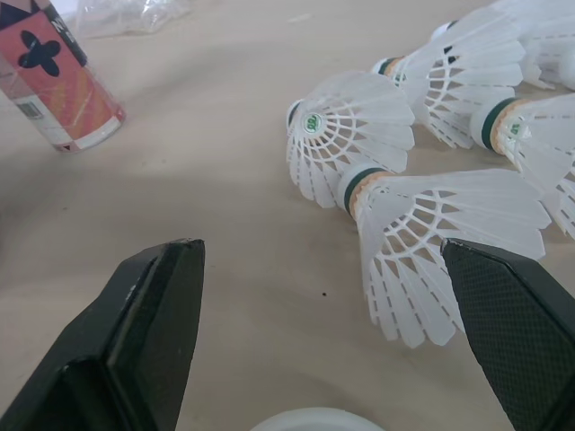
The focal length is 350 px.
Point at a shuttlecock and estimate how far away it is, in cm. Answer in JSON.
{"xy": [354, 120], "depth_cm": 17.5}
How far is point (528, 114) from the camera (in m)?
0.146
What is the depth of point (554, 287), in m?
0.066
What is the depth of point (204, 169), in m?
0.220
